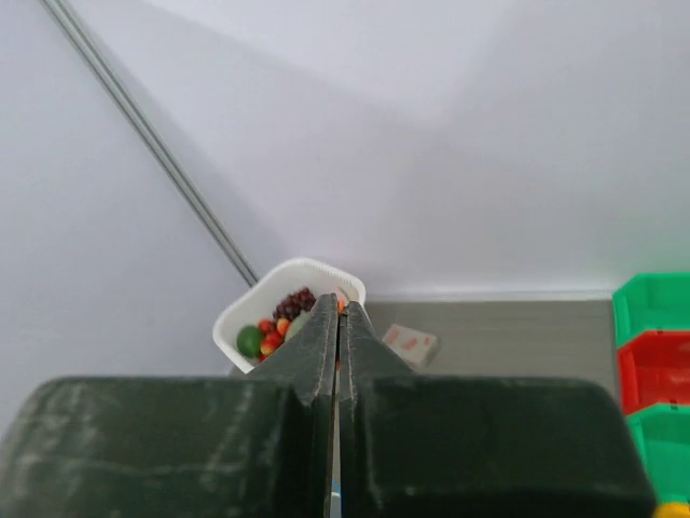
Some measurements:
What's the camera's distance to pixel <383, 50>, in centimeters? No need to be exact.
66 cm
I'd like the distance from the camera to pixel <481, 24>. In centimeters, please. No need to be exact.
59 cm
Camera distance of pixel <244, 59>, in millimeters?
765 mm
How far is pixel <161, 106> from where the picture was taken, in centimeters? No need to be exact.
92 cm
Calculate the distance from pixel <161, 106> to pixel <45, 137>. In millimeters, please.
230 mm
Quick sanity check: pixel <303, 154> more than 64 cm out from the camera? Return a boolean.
true
